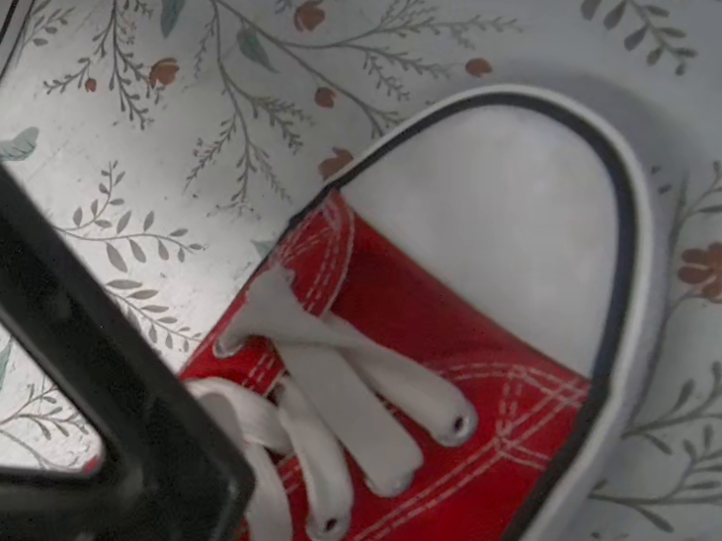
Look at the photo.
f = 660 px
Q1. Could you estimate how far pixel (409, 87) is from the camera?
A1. 226 millimetres

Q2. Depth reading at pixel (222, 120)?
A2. 232 millimetres

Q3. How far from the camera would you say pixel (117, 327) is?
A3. 67 millimetres

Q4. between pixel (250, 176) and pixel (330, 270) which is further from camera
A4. pixel (250, 176)

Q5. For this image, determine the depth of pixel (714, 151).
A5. 207 millimetres

